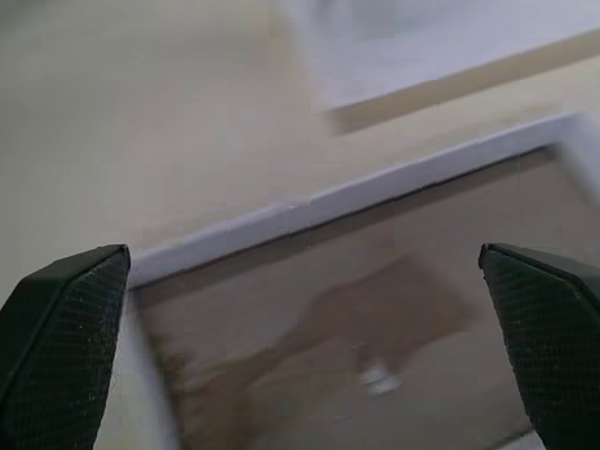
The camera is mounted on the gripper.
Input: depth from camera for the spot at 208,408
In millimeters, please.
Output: Roughly 154 millimeters from the viewpoint.
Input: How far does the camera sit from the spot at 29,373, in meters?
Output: It's about 0.059 meters away.
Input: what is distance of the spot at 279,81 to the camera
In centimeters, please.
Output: Roughly 21.8 centimeters from the viewpoint.
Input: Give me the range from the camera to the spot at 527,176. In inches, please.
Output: Roughly 8.0 inches from the viewpoint.
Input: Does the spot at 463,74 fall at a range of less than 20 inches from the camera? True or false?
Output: true
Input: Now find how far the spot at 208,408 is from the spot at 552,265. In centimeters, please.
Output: Around 10.8 centimeters.
